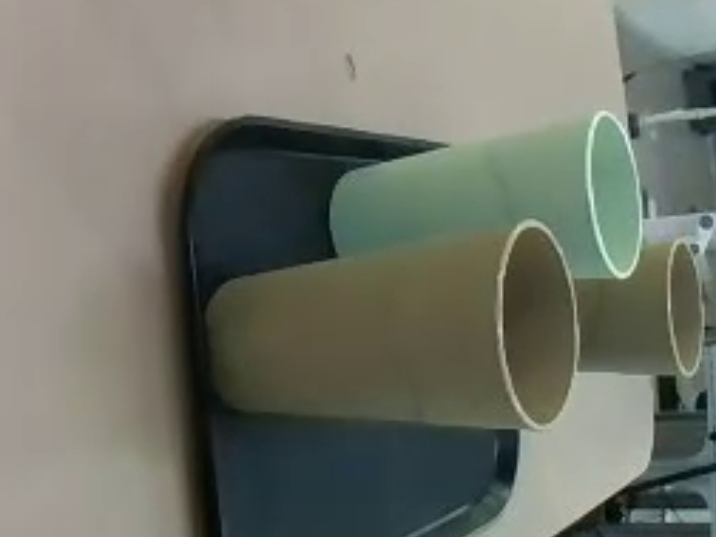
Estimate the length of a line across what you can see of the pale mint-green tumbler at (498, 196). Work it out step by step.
Actual size ≈ 17.2 cm
Edges: (333, 196), (640, 196)
Size in the image = 640 - 333 = 307 px
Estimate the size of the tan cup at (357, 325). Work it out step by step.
Actual size ≈ 16.7 cm
Edges: (208, 325), (575, 325)
Size in the image = 575 - 208 = 367 px
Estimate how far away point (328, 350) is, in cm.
43.2
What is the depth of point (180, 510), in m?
0.47
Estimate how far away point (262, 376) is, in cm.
46.2
